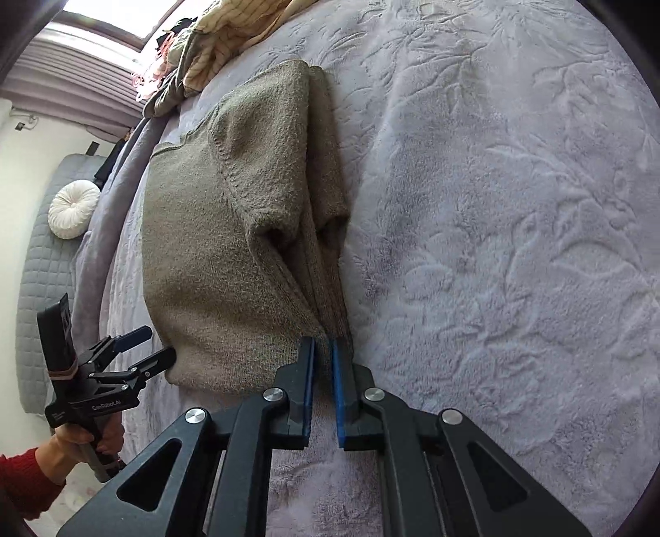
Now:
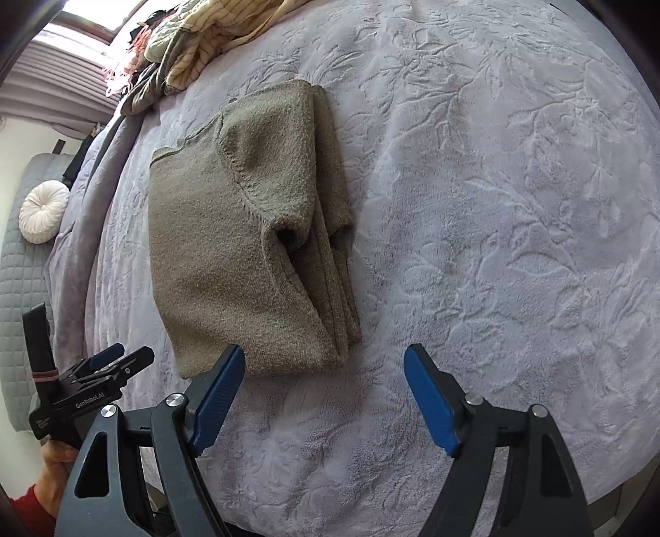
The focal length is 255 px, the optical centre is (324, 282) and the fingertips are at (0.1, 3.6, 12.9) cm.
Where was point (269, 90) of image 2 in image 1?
[265, 74]
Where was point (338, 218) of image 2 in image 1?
[327, 208]
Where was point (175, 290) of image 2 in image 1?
[161, 292]
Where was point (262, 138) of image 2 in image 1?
[251, 122]
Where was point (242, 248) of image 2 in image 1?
[222, 249]
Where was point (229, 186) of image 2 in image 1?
[214, 178]
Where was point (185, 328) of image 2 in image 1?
[174, 333]
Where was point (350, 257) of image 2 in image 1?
[341, 257]
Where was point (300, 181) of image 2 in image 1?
[285, 166]
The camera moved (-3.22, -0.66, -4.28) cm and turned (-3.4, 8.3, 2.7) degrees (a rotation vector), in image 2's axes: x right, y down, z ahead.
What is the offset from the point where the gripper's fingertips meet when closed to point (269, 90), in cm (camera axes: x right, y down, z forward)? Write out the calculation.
Same point in image 1: (265, 74)
Lens distortion: too large to triangulate
Estimated depth ≈ 19.5 cm
Right of the camera ≈ -5.4 cm
Down from the camera ≈ -18.9 cm
Offset = (right, down, depth) - fingertips = (-5.4, -18.9, 19.5) - (0.1, 3.6, 12.9) = (-5.5, -22.5, 6.6) cm
Between the fingers? no
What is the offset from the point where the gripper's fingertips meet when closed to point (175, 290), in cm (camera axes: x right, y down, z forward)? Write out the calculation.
Same point in image 1: (161, 292)
Lens distortion: too large to triangulate
Estimated depth ≈ 20.9 cm
Right of the camera ≈ -13.8 cm
Down from the camera ≈ 0.7 cm
Offset = (right, down, depth) - fingertips = (-13.8, 0.7, 20.9) - (0.1, 3.6, 12.9) = (-13.9, -2.9, 8.0) cm
Between the fingers? no
